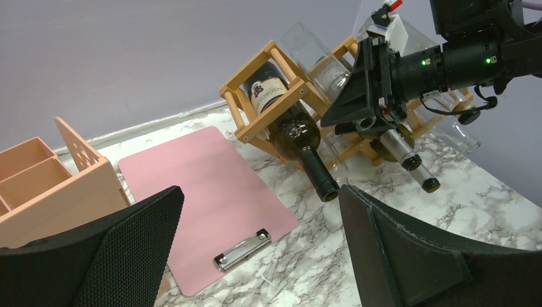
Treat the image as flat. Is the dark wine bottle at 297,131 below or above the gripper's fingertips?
above

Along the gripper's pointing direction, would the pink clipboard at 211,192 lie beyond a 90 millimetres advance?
yes

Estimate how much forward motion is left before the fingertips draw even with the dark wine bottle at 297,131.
204 millimetres

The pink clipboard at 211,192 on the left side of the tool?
yes

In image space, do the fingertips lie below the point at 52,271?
no

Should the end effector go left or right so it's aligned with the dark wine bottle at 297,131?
right

